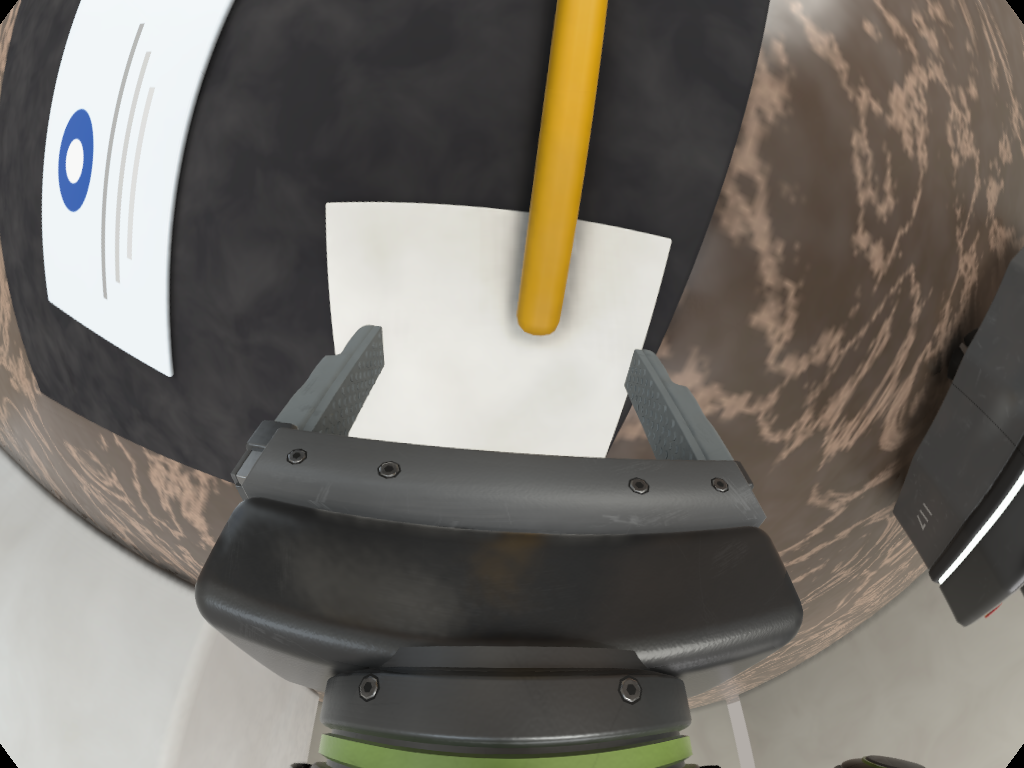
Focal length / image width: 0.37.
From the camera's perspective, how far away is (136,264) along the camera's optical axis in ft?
0.522

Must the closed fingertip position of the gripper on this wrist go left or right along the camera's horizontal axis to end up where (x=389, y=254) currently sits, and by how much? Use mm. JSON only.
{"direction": "left", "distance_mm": 61}

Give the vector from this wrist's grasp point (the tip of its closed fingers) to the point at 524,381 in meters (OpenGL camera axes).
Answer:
(0.009, -0.011, -0.057)

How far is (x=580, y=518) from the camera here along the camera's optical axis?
65 mm

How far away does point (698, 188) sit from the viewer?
160 mm

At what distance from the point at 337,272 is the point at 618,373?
6.67 inches

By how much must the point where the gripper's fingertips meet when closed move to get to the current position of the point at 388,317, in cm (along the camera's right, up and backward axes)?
(-6.6, 2.4, -3.4)

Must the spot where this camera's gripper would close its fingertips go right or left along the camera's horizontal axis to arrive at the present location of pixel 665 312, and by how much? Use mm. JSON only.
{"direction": "right", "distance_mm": 88}

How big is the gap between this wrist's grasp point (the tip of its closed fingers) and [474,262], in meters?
0.055

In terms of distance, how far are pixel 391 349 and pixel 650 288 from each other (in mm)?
148

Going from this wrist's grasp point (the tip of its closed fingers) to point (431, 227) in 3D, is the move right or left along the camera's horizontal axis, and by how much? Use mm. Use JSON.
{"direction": "left", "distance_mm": 38}

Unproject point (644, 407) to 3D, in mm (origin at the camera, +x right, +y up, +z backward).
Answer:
(53, -9, -145)

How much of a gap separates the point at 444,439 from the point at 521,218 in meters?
0.146

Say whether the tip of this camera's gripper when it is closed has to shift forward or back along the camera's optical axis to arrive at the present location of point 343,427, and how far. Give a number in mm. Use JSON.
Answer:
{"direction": "back", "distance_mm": 45}

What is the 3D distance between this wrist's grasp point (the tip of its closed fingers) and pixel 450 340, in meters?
0.054

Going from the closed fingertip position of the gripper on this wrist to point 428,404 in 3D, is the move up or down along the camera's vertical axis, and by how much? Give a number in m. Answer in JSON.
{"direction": "down", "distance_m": 0.025}

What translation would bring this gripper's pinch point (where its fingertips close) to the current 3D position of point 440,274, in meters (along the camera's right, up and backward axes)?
(-0.035, 0.044, -0.021)

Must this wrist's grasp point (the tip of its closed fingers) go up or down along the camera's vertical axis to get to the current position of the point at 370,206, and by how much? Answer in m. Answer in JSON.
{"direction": "up", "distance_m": 0.076}

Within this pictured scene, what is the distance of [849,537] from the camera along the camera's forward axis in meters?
0.405

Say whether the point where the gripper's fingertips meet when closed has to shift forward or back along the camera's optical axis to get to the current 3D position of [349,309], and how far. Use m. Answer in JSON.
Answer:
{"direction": "forward", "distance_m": 0.030}
